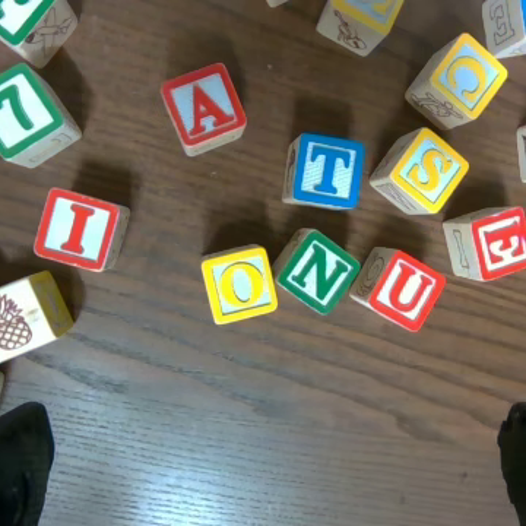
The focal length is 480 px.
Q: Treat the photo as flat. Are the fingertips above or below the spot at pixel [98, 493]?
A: above
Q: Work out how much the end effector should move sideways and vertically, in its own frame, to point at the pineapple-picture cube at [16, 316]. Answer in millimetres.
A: left 107 / down 36
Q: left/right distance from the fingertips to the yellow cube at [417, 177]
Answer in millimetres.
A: right 68
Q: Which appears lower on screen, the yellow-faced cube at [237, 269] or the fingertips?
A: the fingertips
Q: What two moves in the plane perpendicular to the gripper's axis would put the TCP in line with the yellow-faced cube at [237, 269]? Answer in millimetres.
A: left 15 / down 23
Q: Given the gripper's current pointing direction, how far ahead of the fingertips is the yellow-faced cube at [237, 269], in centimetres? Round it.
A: 12
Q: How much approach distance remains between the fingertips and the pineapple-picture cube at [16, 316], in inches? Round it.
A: 4
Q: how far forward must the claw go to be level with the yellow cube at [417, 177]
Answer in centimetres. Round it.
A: 14
